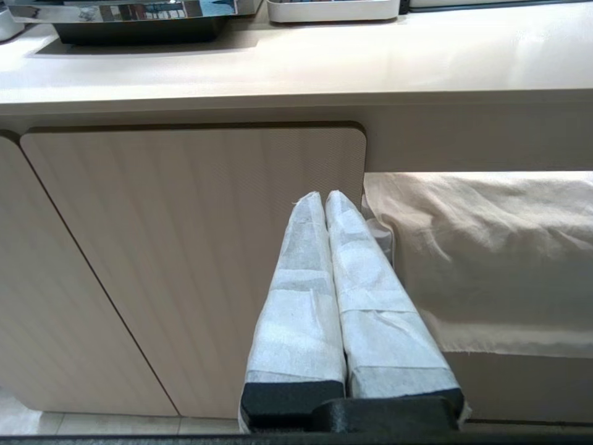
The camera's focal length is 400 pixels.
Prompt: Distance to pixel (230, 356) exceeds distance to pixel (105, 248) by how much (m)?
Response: by 0.20 metres

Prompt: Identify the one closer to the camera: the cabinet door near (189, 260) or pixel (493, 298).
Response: Going with the cabinet door near (189, 260).

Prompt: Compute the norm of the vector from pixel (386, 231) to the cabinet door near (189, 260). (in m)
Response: About 0.35 metres apart.

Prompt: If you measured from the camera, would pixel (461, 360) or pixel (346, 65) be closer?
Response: Pretty sure it's pixel (346, 65).

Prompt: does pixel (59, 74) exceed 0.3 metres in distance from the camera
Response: Yep.

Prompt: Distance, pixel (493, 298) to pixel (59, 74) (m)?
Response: Close to 0.79 metres.

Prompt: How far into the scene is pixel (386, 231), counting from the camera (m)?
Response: Maybe 0.72 metres.

